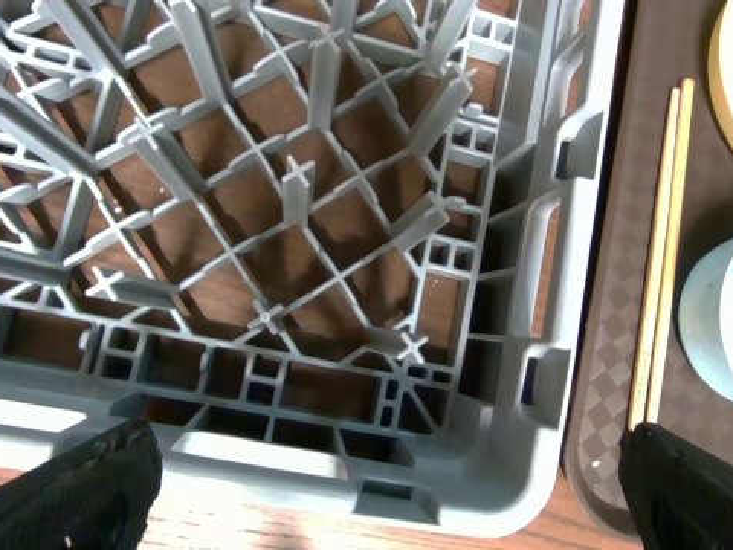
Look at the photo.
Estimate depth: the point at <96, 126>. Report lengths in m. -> 0.252m
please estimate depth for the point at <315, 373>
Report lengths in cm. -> 25.6cm
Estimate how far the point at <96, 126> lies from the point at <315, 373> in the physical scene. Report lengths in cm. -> 16.6cm
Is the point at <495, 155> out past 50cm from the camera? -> No
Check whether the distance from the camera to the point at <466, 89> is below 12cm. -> No
